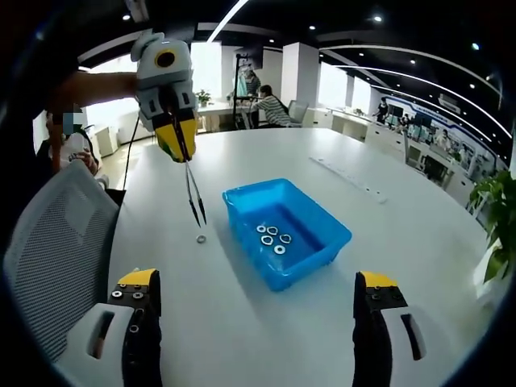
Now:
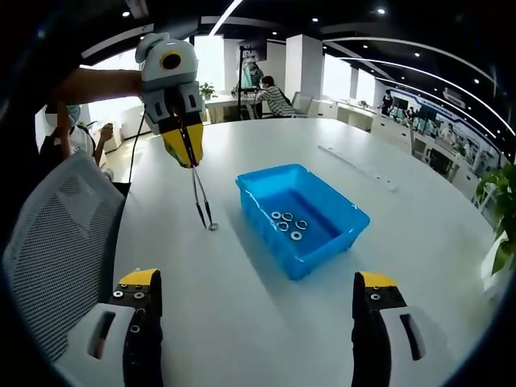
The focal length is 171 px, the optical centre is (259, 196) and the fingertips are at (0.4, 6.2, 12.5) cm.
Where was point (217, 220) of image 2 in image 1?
[204, 233]
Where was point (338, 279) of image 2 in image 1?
[321, 290]
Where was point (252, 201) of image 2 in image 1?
[238, 216]
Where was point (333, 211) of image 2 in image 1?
[317, 226]
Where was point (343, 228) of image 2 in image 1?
[326, 242]
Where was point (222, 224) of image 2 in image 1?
[209, 237]
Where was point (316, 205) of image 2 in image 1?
[301, 219]
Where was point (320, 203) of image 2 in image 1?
[305, 218]
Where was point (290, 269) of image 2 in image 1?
[272, 282]
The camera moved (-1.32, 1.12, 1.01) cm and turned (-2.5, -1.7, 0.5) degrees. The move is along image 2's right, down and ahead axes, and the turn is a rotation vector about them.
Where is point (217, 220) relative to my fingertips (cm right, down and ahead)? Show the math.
Same point in image 1: (204, 233)
Lens distortion: small
With the camera's turn undone = (204, 233) rotated by (2.5, 1.7, -0.5) degrees = (210, 225)
Parallax in x = 210 - 217 = -7 px, too small to triangulate
Depth by eye ~ 25.3 cm
Right of the camera ~ -6.5 cm
Down from the camera ~ 3.6 cm
From the fingertips = (right, down, depth) - fingertips = (-6.5, 3.6, 25.3) - (0.4, 6.2, 12.5) = (-6.9, -2.6, 12.8) cm
Between the fingers? no
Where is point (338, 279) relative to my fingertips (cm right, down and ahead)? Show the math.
Same point in image 1: (321, 290)
Lens distortion: too large to triangulate
Depth by eye ~ 17.3 cm
Right of the camera ~ 9.5 cm
Down from the camera ~ 10.0 cm
From the fingertips = (right, down, depth) - fingertips = (9.5, 10.0, 17.3) - (0.4, 6.2, 12.5) = (9.1, 3.8, 4.8) cm
Between the fingers? no
